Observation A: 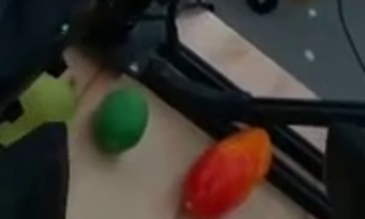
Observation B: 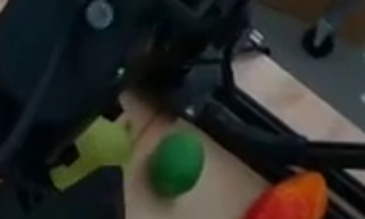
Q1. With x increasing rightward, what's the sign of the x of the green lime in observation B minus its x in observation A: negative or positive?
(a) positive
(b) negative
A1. (a) positive

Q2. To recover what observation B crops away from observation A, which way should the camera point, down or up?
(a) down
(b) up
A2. (a) down

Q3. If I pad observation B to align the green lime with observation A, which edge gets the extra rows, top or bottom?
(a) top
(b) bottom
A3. (b) bottom

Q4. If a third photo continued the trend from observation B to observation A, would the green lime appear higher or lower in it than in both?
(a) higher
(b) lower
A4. (a) higher

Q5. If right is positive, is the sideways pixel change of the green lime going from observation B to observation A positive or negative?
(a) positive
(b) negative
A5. (b) negative

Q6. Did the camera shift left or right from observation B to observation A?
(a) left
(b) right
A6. (b) right

